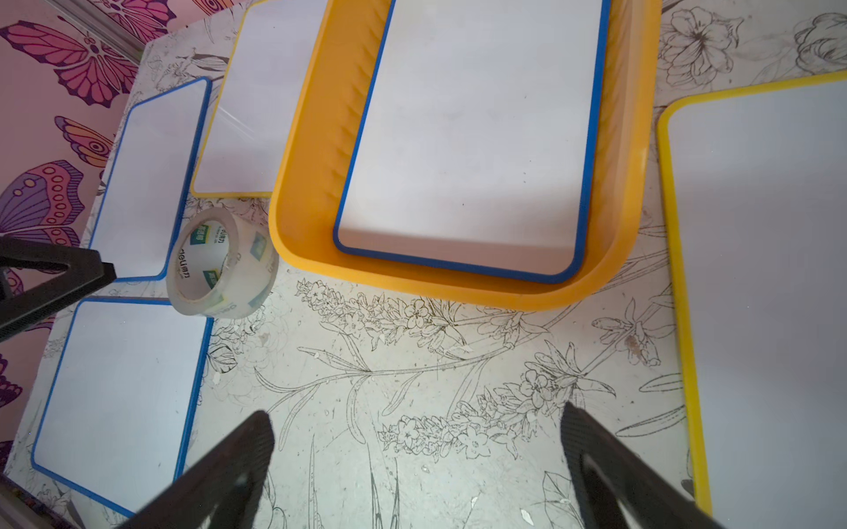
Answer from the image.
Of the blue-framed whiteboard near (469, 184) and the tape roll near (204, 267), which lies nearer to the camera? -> The blue-framed whiteboard.
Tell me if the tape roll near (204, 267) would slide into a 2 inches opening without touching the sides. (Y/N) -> N.
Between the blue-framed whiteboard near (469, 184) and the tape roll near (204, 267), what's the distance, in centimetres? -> 30.3 centimetres.
